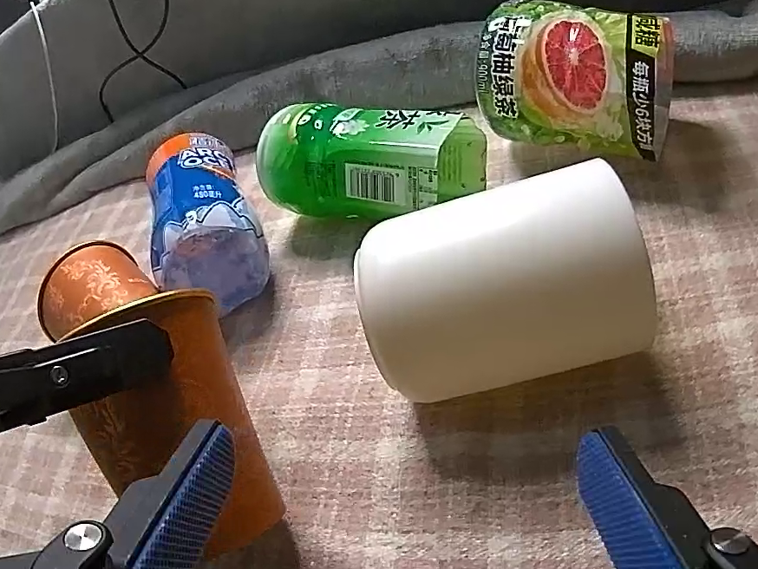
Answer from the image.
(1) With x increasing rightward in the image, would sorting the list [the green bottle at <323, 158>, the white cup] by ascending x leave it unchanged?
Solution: yes
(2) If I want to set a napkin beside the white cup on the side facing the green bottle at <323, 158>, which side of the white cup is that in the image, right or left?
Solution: left
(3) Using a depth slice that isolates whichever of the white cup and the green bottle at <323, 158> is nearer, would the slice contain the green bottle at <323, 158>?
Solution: no
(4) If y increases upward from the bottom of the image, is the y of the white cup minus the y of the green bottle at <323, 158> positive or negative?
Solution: negative
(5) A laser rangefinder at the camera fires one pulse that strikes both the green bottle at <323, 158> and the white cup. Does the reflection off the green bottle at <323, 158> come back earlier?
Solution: no
